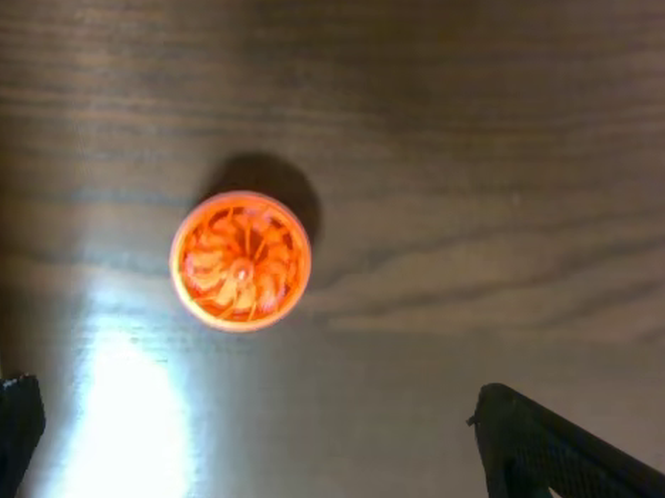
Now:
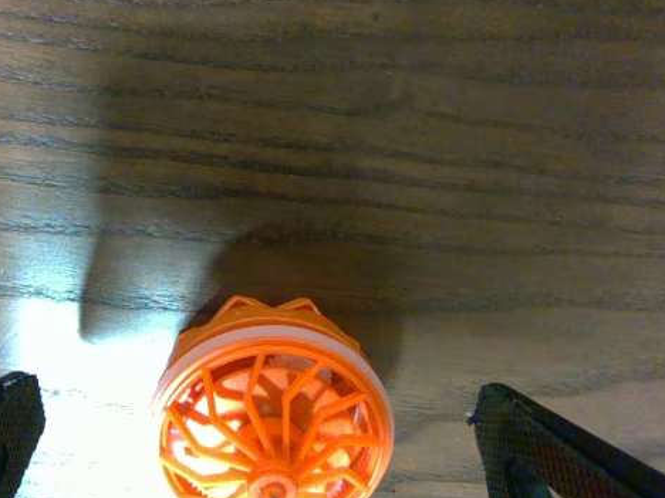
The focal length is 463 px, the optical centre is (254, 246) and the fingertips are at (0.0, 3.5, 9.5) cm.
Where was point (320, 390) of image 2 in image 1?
[267, 229]
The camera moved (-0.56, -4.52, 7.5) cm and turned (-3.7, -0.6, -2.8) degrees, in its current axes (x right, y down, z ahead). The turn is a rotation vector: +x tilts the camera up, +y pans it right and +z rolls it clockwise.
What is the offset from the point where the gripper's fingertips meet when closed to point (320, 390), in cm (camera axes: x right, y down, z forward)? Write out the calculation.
Same point in image 1: (267, 229)
Lens distortion: small
Corrected for the turn = (267, 229) rotated by (3.7, 0.6, 2.8) degrees = (273, 200)
Disparity in y = 200 - 390 = -190 px
Pixels from centre = 200 - 246 = -46 px
Depth = (focal length · move down - pixels from centre · move ahead) / disparity = (463 · (-4.52) - (-46) · 7.5) / (-190) = (-2092.76 - (-345)) / (-190) = -1747.76 / (-190) = 9.2 cm
Right of the camera = (x - centre x) · depth / focal length = (320 - 254) · 9.2 / 463 = 1.3 cm
Down from the camera = (y - centre y) · depth / focal length = (390 - 246) · 9.2 / 463 = 2.9 cm
From the fingertips = (right, down, depth) - fingertips = (1.3, 2.9, 9.2) - (0.0, 3.5, 9.5) = (1.3, -0.6, -0.3) cm
Would closing now pinch that exact spot? yes
